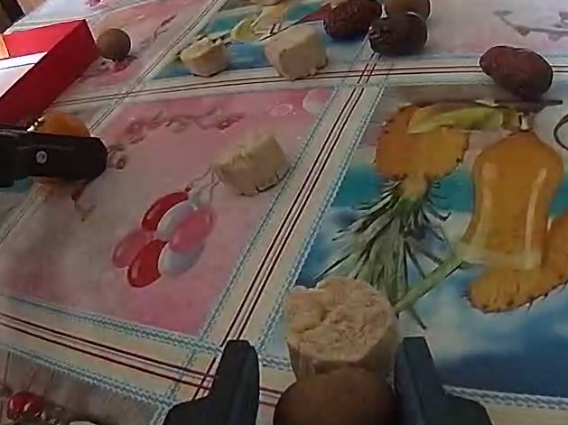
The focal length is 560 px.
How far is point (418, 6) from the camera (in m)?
0.243
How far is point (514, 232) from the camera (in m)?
0.150
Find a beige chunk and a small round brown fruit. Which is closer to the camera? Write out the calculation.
Beige chunk: at (339, 324), depth ≈ 12.7 cm
Small round brown fruit: at (333, 421), depth ≈ 10.7 cm
Depths: 10.7 < 12.7
Closer to the camera: small round brown fruit
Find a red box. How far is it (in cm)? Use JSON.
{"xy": [68, 47], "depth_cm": 33.5}
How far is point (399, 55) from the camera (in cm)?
23.9
